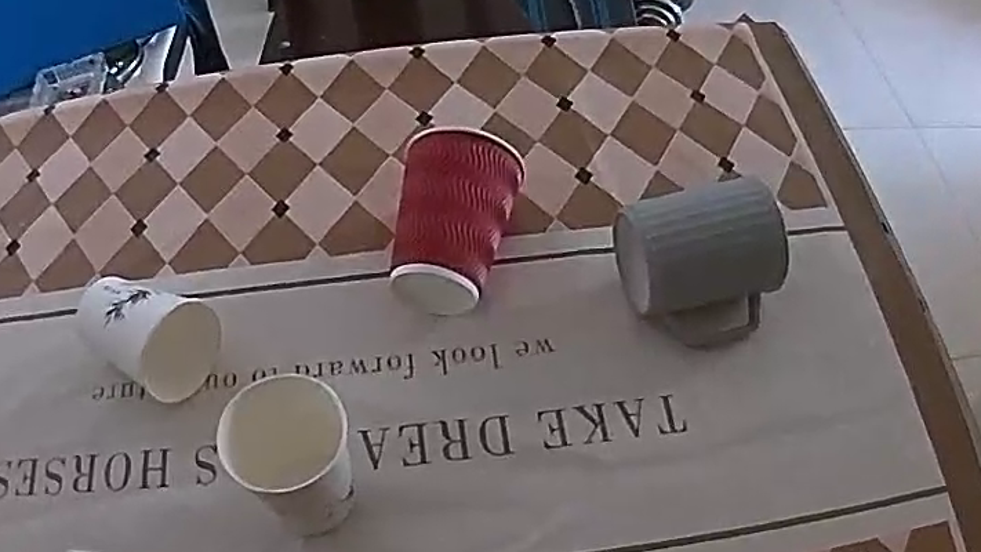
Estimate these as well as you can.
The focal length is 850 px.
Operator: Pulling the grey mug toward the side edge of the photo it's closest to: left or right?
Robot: Right
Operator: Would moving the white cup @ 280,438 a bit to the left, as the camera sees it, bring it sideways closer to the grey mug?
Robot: No
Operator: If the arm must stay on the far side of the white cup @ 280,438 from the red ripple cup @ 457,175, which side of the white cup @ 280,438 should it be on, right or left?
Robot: Left
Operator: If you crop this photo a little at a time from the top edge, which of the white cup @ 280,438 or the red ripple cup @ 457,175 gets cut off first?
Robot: The red ripple cup
